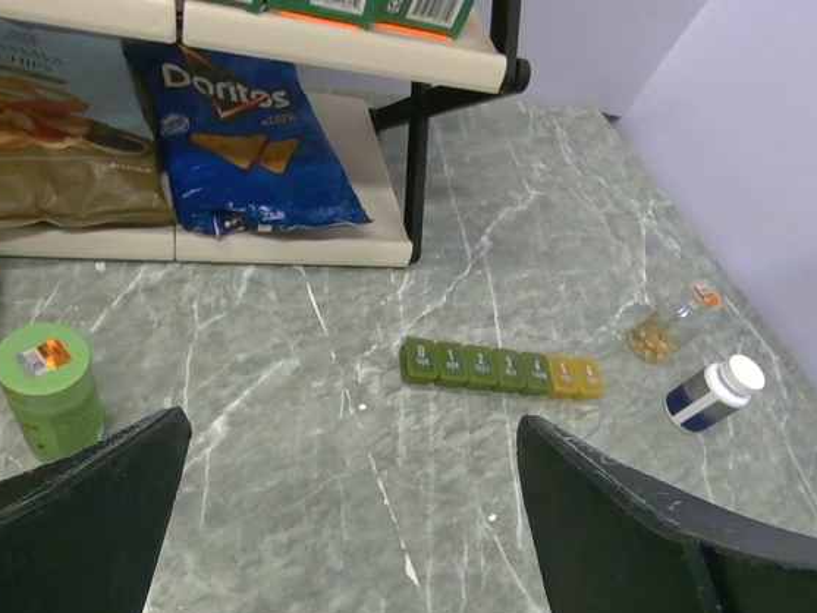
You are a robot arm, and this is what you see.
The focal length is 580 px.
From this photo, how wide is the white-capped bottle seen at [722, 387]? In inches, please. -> 1.9
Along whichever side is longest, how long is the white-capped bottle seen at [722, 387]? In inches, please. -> 3.7
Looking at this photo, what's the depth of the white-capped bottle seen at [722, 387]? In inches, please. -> 21.4
